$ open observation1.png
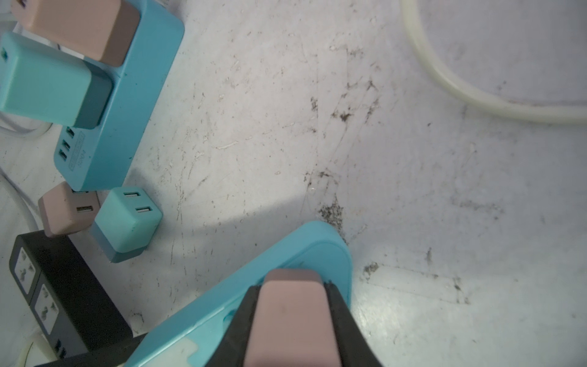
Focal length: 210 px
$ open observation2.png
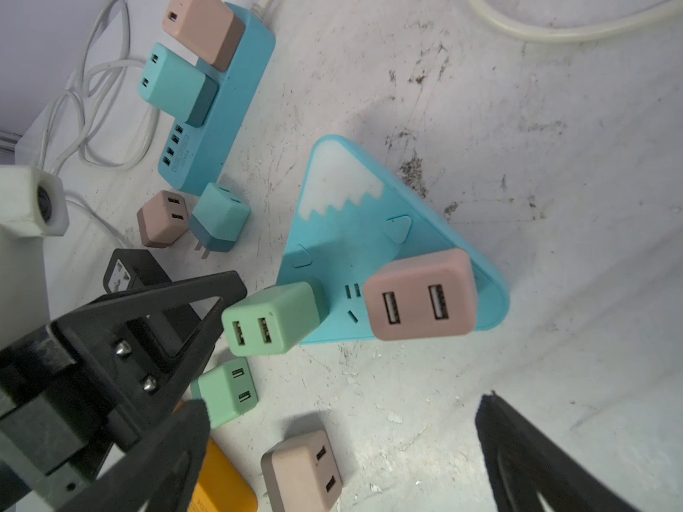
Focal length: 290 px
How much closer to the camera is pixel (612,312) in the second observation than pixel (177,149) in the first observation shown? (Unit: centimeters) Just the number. 3.0
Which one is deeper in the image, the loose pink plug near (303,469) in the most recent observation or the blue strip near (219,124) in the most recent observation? blue strip
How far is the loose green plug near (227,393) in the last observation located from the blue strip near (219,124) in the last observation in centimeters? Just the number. 21.6
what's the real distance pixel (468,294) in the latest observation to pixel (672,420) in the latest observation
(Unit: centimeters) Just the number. 12.3
